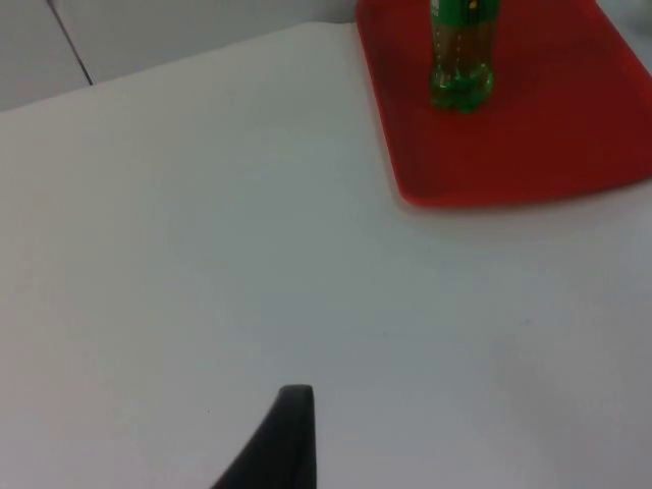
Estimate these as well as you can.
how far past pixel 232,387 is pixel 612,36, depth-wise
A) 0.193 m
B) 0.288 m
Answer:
A
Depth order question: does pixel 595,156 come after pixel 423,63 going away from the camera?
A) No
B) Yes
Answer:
A
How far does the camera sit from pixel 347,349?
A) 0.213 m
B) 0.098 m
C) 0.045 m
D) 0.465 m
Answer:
D
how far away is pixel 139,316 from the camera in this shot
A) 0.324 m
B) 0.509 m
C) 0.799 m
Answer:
B
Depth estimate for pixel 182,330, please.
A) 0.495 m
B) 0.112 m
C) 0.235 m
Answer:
A
